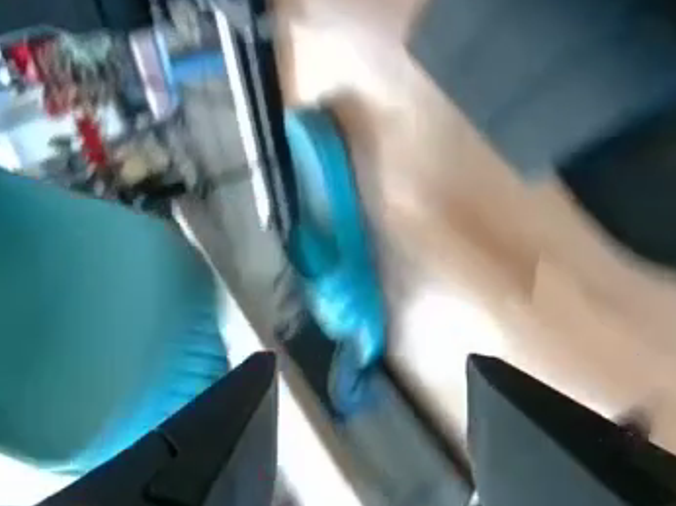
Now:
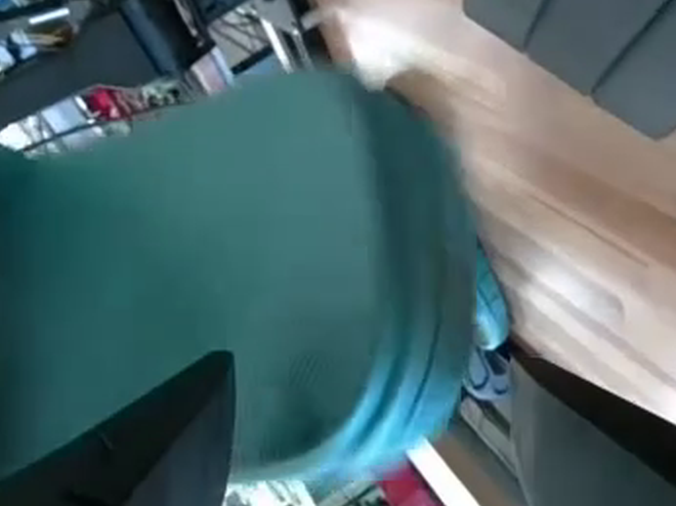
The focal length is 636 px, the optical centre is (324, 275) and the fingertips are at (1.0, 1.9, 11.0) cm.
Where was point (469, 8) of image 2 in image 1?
[414, 51]
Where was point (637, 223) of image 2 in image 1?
[506, 258]
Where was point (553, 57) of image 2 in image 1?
[466, 100]
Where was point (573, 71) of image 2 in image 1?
[476, 112]
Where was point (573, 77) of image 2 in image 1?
[476, 117]
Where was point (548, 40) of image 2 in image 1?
[464, 86]
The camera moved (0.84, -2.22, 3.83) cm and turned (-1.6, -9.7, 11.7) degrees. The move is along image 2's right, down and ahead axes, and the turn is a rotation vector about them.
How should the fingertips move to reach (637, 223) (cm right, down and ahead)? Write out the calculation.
In image 1: (506, 258)
Lens distortion: small
With the camera's turn undone = (506, 258) rotated by (1.6, 9.7, -11.7) degrees = (620, 188)
Parallax in y = 188 − 223 = -35 px
Pixels from centre = 188 − 275 = -87 px
Depth = (focal length × move down − pixels from centre × move ahead) / parallax = (636 × (-2.22) − (-87) × 3.83) / (-35) = (-1411.92 − (-333.21)) / (-35) = -1078.71 / (-35) = 30.8 cm
Right of the camera = (x − centre x) × depth / focal length = (637 − 324) × 30.8 / 636 = 15.2 cm
Down from the camera = (y − centre y) × depth / focal length = (223 − 275) × 30.8 / 636 = -2.5 cm
From the fingertips = (right, down, depth) − fingertips = (15.2, -2.5, 30.8) − (1.0, 1.9, 11.0) = (14.2, -4.4, 19.8) cm
Would closing now pinch that exact spot? no
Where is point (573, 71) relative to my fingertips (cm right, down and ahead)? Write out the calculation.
In image 1: (476, 112)
Lens distortion: small
With the camera's turn undone = (476, 112) rotated by (1.6, 9.7, -11.7) degrees = (555, 43)
Parallax in y = 43 − 71 = -28 px
Pixels from centre = 43 − 275 = -232 px
Depth = (focal length × move down − pixels from centre × move ahead) / parallax = (636 × (-2.22) − (-232) × 3.83) / (-28) = (-1411.92 − (-888.56)) / (-28) = -523.36 / (-28) = 18.7 cm
Right of the camera = (x − centre x) × depth / focal length = (573 − 324) × 18.7 / 636 = 7.3 cm
Down from the camera = (y − centre y) × depth / focal length = (71 − 275) × 18.7 / 636 = -6.0 cm
From the fingertips = (right, down, depth) − fingertips = (7.3, -6.0, 18.7) − (1.0, 1.9, 11.0) = (6.3, -7.9, 7.7) cm
Would closing now pinch that exact spot? no
